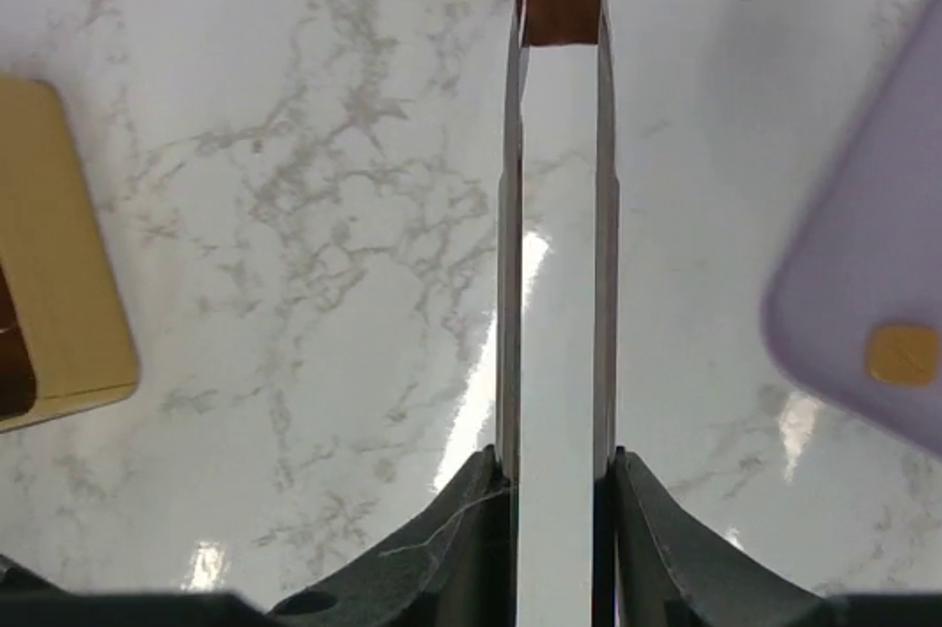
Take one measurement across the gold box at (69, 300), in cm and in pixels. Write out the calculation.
Real size ≈ 15.7 cm
Opposite edges: (69, 128), (69, 415)
Size in pixels = 415 − 128 = 287 px
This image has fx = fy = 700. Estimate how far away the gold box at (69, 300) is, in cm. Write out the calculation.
Distance from the camera = focal length × real size ÷ size in pixels = 700 × 15.7 ÷ 287 = 38.3 cm
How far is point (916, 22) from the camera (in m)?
0.27
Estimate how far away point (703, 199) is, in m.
0.30
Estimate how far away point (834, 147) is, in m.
0.28
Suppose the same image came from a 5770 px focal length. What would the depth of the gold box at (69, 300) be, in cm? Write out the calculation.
Distance from the camera = focal length × real size ÷ size in pixels = 5770 × 15.7 ÷ 287 = 315.6 cm
